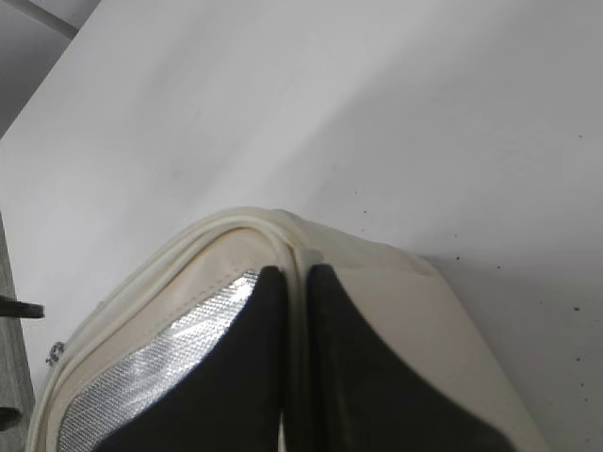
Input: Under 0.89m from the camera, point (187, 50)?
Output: yep
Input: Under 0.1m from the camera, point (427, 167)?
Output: nope
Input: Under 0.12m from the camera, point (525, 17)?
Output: nope
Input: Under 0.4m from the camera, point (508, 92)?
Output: yep
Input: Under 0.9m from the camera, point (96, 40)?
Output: yep
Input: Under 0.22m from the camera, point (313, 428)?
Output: yep
